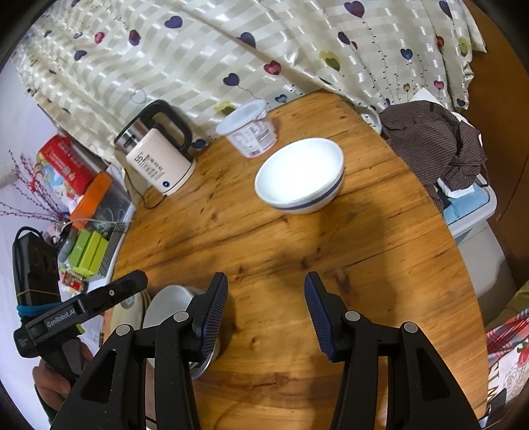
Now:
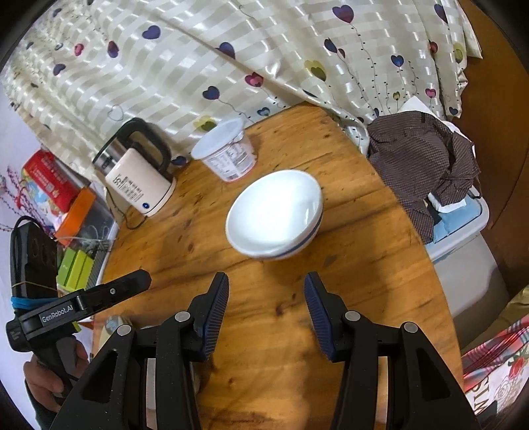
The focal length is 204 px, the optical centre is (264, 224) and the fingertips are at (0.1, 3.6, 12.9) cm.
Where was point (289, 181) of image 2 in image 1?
[313, 146]
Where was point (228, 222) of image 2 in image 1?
[257, 182]
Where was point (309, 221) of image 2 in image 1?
[332, 180]
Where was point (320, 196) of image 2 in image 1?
[342, 158]
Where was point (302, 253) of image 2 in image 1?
[326, 209]
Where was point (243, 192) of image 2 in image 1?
[270, 157]
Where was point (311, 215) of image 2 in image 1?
[333, 175]
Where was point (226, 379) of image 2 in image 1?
[248, 339]
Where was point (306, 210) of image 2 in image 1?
[329, 169]
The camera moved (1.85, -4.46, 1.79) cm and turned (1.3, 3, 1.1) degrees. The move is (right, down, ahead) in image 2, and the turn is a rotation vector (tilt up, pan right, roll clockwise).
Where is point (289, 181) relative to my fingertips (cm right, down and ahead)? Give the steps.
In image 1: (313, 146)
Lens distortion: too large to triangulate
Estimated depth ≈ 23.6 cm
Right of the camera = (x - centre x) · depth / focal length = (289 - 264) · 23.6 / 204 = 2.9 cm
Down from the camera = (y - centre y) · depth / focal length = (181 - 224) · 23.6 / 204 = -5.0 cm
From the fingertips = (right, down, depth) - fingertips = (2.9, -5.0, 23.6) - (0.1, 3.6, 12.9) = (2.8, -8.6, 10.7) cm
Is that point where the fingertips would close? no
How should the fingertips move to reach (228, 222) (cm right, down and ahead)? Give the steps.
In image 1: (257, 182)
Lens distortion: small
Corrected for the turn = (257, 182) rotated by (-1.3, -3, -1.1) degrees = (246, 187)
Shift in y = 187 - 222 = -35 px
Pixels from centre = 187 - 224 = -37 px
Depth = (focal length · move down - pixels from centre · move ahead) / shift = (204 · (-4.46) - (-37) · 1.79) / (-35) = (-909.84 - (-66.23)) / (-35) = -843.61 / (-35) = 24.1 cm
Right of the camera = (x - centre x) · depth / focal length = (228 - 264) · 24.1 / 204 = -4.3 cm
Down from the camera = (y - centre y) · depth / focal length = (222 - 224) · 24.1 / 204 = -0.2 cm
From the fingertips = (right, down, depth) - fingertips = (-4.3, -0.2, 24.1) - (0.1, 3.6, 12.9) = (-4.4, -3.8, 11.2) cm
Is that point where the fingertips would close? no
